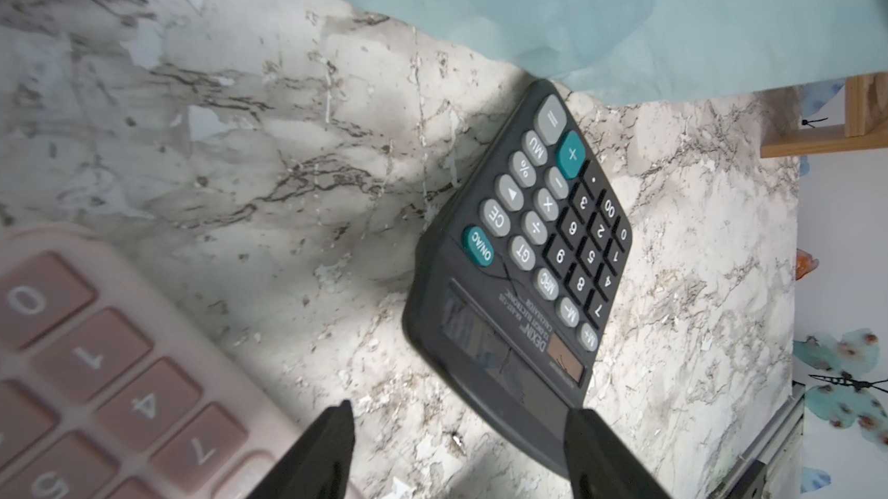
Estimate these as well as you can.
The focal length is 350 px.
Prompt: Approach-axis distance from fingertips to the black calculator at x=524, y=246, please.
Response: ~63 millimeters

Prompt: lateral delta fingertips to the pink calculator at x=114, y=431
Response: 85 millimeters to the left

Prompt: Estimate the distance from the camera to the pink calculator at x=114, y=431.
Response: ~87 millimeters

Prompt: Could you tell me the side and height adjustment to line the gripper up with the black calculator at x=524, y=246?
Response: 27 millimeters to the right and 15 millimeters up

